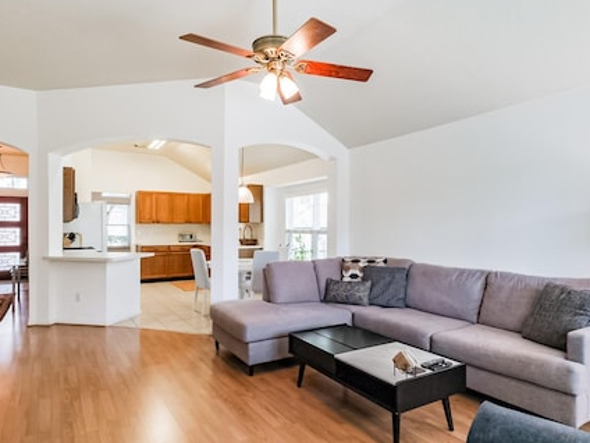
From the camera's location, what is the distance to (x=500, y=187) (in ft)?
12.2

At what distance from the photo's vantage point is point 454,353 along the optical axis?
9.55 feet

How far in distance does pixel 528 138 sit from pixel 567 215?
2.46 ft

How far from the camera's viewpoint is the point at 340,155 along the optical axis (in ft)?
18.1

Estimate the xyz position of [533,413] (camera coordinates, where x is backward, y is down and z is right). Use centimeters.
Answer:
(-253, 123, 153)

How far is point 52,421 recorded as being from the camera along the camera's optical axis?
8.41 feet

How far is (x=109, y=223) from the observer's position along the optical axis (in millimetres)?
8875

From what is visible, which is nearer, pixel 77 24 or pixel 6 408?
pixel 6 408

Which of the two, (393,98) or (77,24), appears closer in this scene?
(77,24)

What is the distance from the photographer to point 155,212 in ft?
29.2

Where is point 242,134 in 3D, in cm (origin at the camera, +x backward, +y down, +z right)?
(-489, -106, -63)

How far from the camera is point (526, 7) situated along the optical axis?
2.70 meters

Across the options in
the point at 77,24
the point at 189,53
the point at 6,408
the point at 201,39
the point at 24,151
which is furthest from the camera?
the point at 24,151

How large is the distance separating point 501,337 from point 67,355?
383 cm

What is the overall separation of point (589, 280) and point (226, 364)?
300 centimetres

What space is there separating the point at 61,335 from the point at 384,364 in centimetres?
379

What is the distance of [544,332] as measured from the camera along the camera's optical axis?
2723mm

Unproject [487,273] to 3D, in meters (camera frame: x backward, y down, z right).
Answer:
(-3.56, 0.47, 1.73)

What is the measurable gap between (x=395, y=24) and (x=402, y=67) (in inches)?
19.9

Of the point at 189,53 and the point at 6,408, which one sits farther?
the point at 189,53

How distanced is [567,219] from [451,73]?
5.12 ft

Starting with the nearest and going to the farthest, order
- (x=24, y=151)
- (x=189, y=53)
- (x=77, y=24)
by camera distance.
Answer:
(x=77, y=24) < (x=189, y=53) < (x=24, y=151)

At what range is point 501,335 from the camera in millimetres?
2996
